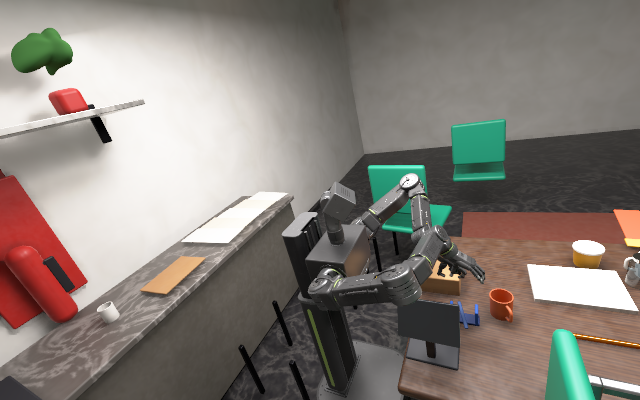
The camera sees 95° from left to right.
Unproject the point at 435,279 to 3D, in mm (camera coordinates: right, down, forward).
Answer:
(516, 355, 1306)

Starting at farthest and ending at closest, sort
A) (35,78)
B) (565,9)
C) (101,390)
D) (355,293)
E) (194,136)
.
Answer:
(565,9), (194,136), (35,78), (101,390), (355,293)

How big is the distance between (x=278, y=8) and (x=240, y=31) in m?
0.88

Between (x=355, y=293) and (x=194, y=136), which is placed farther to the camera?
(x=194, y=136)

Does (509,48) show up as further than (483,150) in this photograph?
Yes

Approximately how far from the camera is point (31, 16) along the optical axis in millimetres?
1563

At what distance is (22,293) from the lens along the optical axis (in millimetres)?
1497

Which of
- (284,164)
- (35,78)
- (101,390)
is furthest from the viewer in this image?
(284,164)

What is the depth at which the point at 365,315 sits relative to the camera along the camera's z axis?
225.3 cm

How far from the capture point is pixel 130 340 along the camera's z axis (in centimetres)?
134.3

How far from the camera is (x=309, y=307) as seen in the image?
1286 mm

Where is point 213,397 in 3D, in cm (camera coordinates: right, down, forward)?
(-65.5, 121.4, 179.6)

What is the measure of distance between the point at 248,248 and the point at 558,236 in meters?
2.61

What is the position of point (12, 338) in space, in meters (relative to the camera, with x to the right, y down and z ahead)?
(-1.562, 0.704, 1.484)

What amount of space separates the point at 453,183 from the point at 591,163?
1.56m

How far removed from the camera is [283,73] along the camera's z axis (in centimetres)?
358.0

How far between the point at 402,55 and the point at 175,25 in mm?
3807

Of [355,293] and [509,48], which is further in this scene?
[509,48]

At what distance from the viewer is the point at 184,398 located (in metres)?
1.62

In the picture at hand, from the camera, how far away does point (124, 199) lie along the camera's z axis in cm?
196.1

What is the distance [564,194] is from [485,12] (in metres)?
2.90

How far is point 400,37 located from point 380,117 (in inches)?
53.17

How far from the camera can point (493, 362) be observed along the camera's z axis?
1008mm
